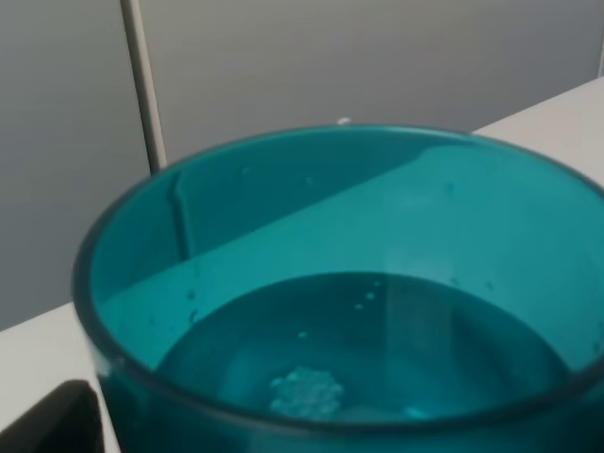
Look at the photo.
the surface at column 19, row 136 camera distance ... 34.9 cm.
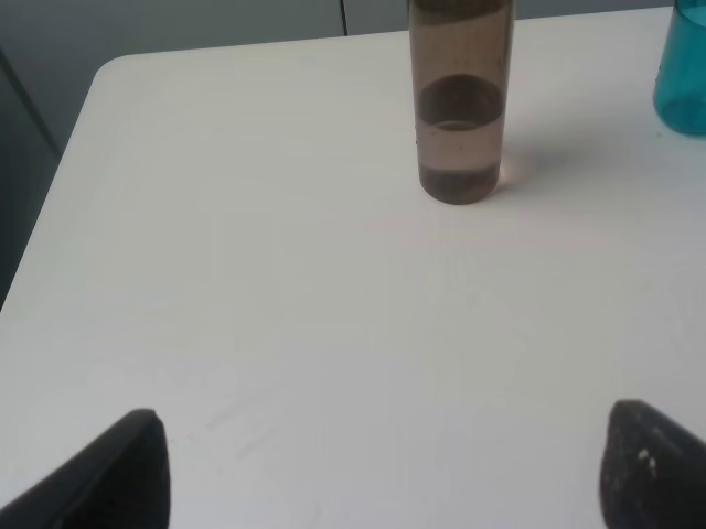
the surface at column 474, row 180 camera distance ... 48.5 cm.
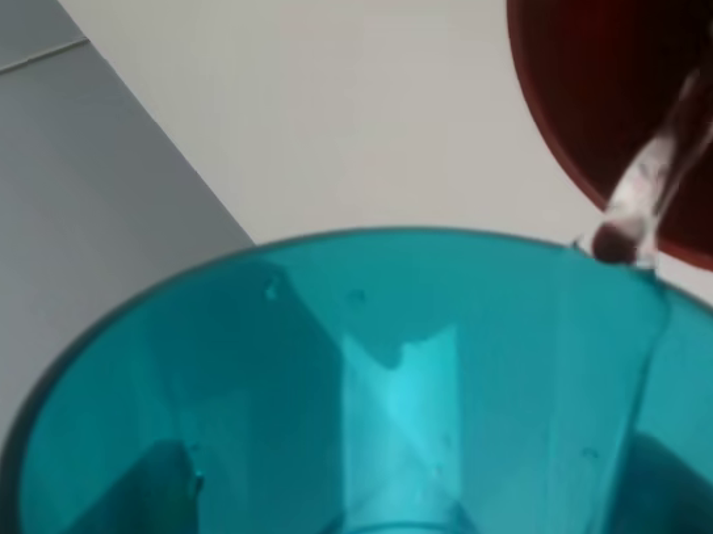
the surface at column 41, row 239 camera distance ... 55.1 cm.
